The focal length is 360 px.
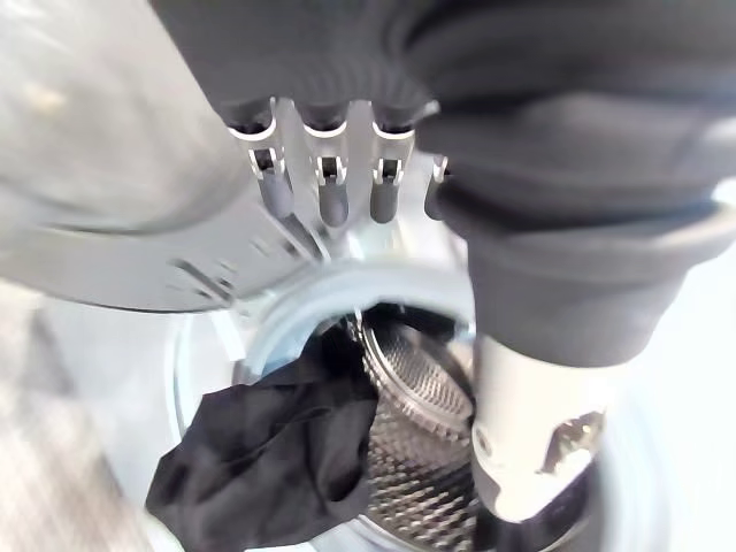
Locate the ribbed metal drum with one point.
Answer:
(420, 436)

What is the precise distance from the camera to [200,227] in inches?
8.47

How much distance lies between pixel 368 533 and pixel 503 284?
1.557ft

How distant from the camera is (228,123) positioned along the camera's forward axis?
10.9cm

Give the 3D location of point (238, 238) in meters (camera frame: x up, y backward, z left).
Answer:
(0.035, -0.218, 0.085)

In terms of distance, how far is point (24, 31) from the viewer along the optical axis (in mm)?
166

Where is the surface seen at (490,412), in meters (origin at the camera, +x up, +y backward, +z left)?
(-0.032, -0.099, -0.031)

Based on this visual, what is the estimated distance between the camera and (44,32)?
167 mm

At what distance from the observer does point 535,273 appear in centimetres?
6.2

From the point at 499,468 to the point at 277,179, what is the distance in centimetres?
12.8

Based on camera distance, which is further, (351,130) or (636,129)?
(351,130)

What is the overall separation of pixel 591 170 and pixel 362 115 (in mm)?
113

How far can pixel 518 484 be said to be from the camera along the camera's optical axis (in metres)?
0.111

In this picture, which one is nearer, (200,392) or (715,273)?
(715,273)

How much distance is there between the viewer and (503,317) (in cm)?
7.7

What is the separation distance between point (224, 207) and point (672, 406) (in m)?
0.285

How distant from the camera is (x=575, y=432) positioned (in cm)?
8.8

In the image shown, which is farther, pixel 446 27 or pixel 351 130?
pixel 351 130
